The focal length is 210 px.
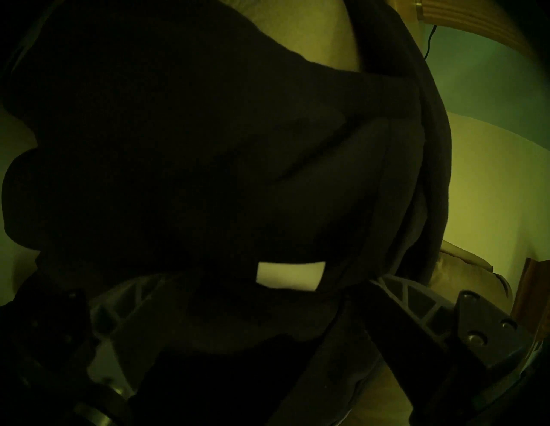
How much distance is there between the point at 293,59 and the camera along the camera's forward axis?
0.295 ft

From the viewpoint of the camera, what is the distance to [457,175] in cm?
87.4

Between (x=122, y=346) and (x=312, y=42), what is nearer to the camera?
(x=122, y=346)

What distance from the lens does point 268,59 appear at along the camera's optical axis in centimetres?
8.6

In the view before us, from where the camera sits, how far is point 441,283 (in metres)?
0.419

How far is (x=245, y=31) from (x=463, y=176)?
1204 mm

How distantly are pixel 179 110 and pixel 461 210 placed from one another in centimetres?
117.1

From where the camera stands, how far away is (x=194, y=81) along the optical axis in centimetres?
8.1

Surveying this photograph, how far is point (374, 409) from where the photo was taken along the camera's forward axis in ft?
1.329

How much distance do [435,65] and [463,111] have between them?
1.082 feet

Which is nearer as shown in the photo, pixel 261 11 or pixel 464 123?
pixel 261 11

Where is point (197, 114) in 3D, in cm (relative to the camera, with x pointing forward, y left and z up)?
(8.3, 3.2, 4.1)

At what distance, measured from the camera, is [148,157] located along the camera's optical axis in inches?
3.39

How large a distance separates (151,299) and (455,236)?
1144 millimetres

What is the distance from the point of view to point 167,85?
0.081 m

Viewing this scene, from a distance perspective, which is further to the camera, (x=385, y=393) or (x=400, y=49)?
(x=385, y=393)

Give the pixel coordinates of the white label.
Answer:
(290, 274)

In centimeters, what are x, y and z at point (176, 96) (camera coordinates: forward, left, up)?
(8.2, 4.1, 4.9)
